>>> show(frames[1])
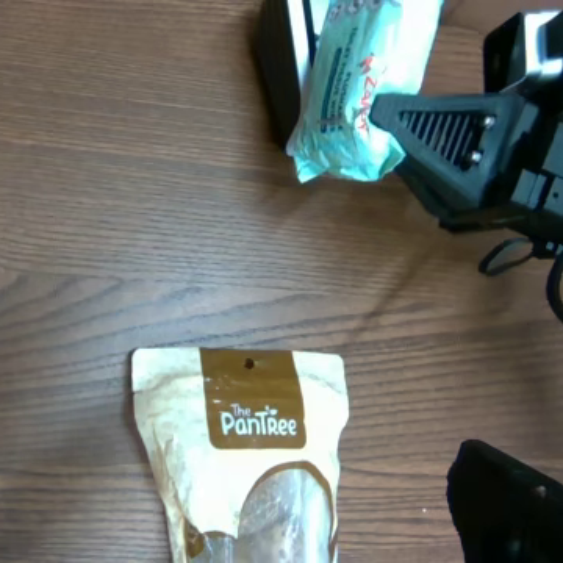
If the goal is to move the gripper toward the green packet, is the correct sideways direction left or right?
right
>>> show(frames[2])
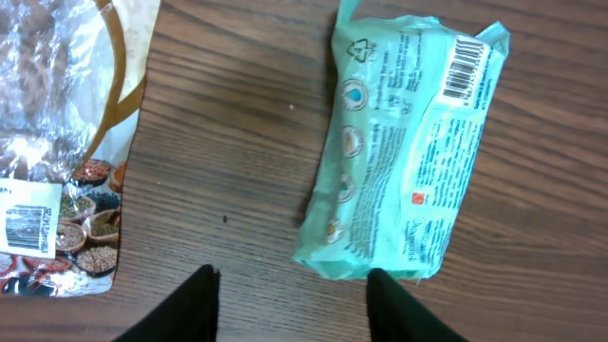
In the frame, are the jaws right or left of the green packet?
left
